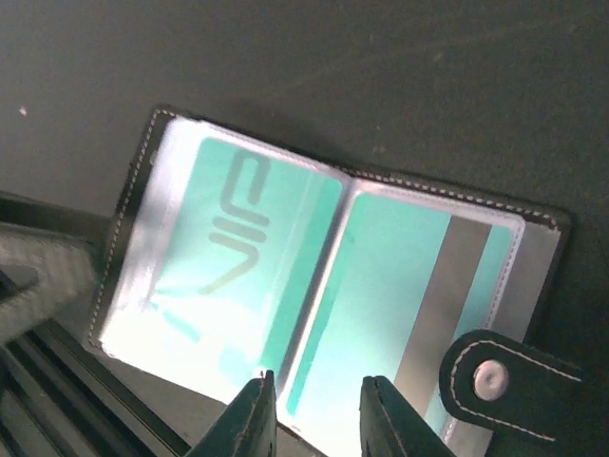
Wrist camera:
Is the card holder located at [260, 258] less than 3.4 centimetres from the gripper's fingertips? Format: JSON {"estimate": false}
